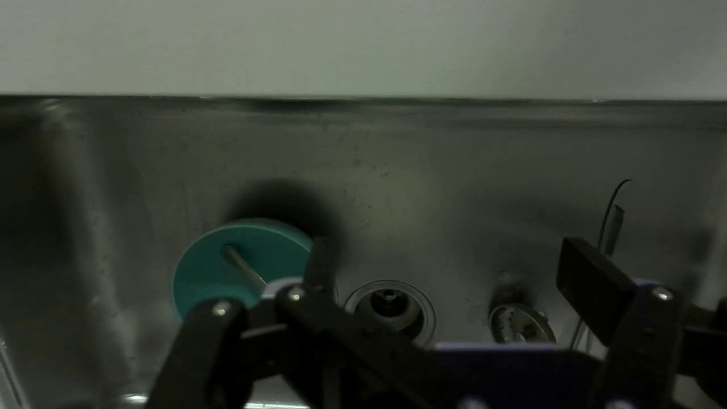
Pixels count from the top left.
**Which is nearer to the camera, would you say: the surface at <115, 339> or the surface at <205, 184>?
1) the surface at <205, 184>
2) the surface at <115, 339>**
1)

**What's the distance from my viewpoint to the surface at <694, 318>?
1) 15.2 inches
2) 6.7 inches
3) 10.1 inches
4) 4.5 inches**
4)

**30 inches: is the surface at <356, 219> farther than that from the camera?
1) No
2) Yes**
1)

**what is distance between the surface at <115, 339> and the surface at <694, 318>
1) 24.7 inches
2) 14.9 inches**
1)

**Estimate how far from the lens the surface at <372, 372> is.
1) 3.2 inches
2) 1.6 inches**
1)

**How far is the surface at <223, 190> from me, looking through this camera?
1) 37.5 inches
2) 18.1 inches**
2)

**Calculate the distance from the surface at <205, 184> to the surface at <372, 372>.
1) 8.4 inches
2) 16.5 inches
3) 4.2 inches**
2)

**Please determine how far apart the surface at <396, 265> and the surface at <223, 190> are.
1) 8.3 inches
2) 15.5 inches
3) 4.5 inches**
1)

